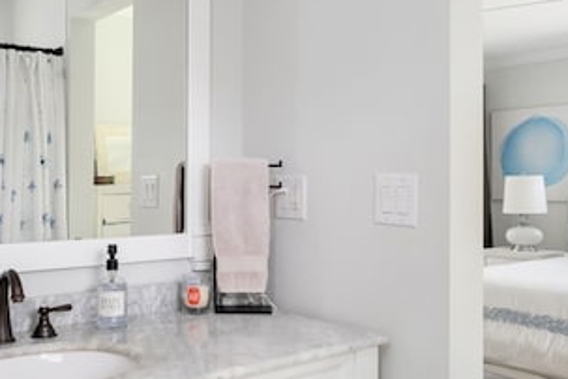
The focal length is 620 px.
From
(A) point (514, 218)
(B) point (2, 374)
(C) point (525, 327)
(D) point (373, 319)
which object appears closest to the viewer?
(B) point (2, 374)

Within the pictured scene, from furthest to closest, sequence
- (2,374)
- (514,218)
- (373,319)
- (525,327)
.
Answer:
1. (514,218)
2. (525,327)
3. (373,319)
4. (2,374)

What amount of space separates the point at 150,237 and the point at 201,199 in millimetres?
199

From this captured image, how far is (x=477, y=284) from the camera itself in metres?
1.45

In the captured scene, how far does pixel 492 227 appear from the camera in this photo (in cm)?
616

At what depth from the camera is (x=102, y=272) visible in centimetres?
164

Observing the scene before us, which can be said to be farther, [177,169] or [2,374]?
[177,169]

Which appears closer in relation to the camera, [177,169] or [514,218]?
[177,169]

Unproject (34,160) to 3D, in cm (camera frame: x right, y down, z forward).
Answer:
(-65, -8, 154)

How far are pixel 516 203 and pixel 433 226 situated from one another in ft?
13.1

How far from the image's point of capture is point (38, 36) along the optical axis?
1547 millimetres

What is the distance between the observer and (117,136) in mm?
1706

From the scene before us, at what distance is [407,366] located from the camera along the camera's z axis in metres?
1.49

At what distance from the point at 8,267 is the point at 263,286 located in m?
0.69

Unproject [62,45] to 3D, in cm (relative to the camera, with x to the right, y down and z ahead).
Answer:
(-59, -38, 160)

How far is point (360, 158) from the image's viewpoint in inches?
62.8

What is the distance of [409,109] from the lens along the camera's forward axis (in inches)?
58.3

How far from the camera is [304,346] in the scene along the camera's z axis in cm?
139

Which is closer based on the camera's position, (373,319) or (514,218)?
(373,319)

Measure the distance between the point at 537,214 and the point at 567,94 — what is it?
1.04 m

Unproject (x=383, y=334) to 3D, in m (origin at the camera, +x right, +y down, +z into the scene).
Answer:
(0.24, 0.35, 1.53)

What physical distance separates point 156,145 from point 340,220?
1.89 feet

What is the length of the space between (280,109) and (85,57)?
572 millimetres
